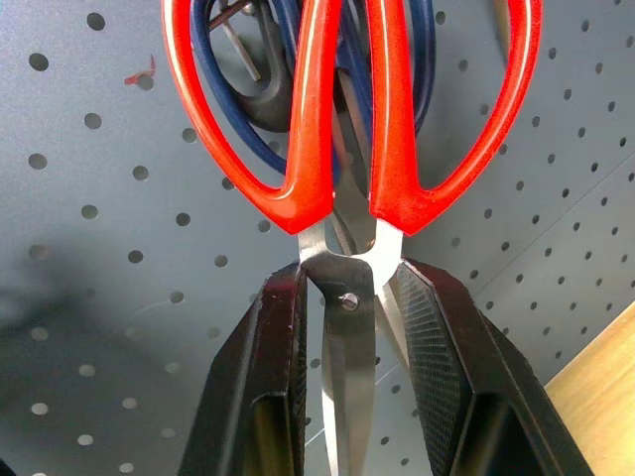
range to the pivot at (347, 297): 0.097 m
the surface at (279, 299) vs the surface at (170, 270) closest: The surface at (279, 299)
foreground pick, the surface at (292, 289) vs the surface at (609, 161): The surface at (292, 289)
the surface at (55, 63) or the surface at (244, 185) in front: The surface at (244, 185)
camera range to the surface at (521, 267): 0.229 m
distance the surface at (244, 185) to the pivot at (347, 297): 0.037 m
